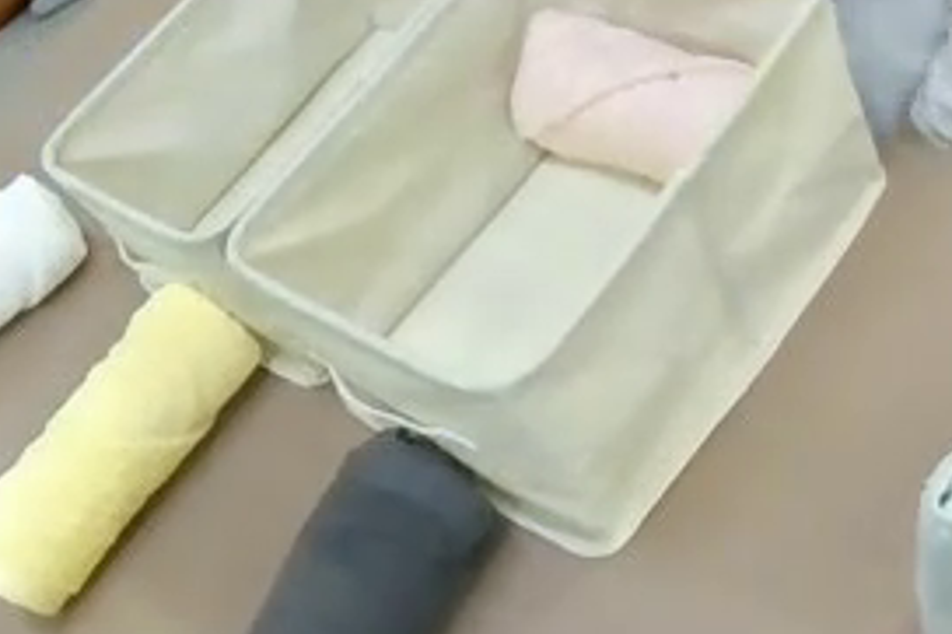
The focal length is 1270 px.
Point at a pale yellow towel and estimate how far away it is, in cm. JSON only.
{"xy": [145, 408], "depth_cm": 74.2}
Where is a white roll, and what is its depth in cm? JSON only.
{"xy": [5, 253], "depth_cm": 92.2}
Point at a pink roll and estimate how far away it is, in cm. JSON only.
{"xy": [610, 96], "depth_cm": 69.3}
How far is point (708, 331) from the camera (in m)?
0.585
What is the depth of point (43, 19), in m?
3.276
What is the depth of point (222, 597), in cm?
71.3
